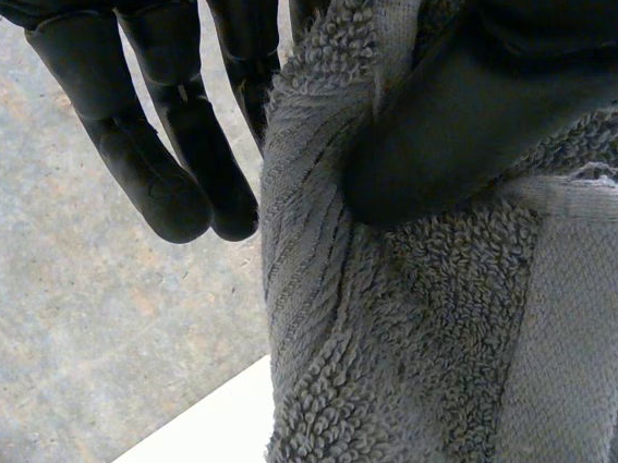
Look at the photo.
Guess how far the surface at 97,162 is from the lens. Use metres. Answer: Approx. 0.524 metres.
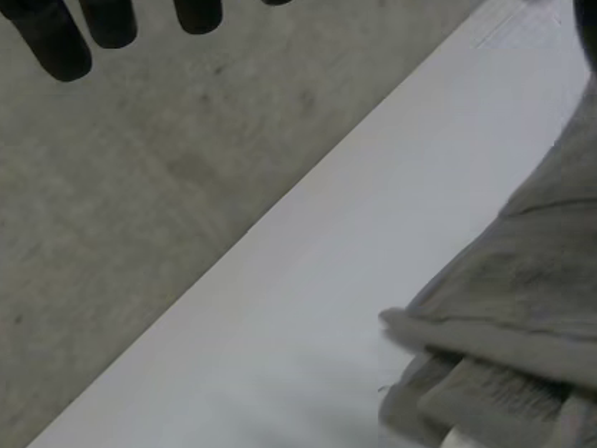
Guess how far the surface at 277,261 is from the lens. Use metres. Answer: Approx. 0.538 metres.
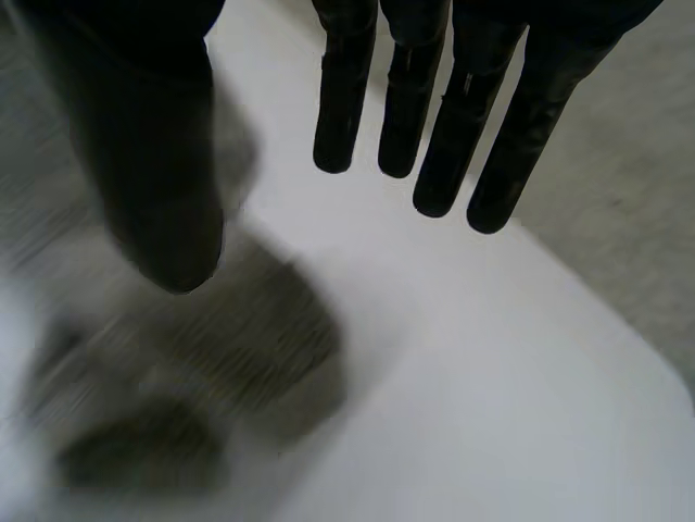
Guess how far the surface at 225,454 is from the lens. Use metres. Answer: Approx. 0.197 metres.
